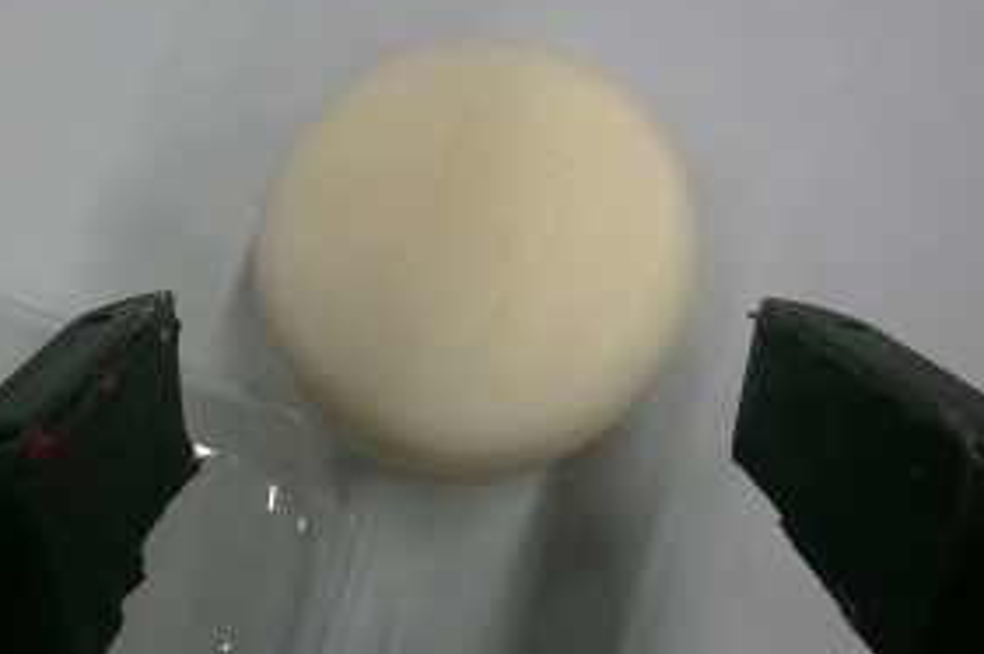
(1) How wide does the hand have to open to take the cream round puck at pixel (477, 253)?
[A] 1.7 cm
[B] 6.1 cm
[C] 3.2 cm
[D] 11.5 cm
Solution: [B]
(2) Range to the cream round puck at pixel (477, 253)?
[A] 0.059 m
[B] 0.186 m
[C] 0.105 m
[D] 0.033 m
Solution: [C]
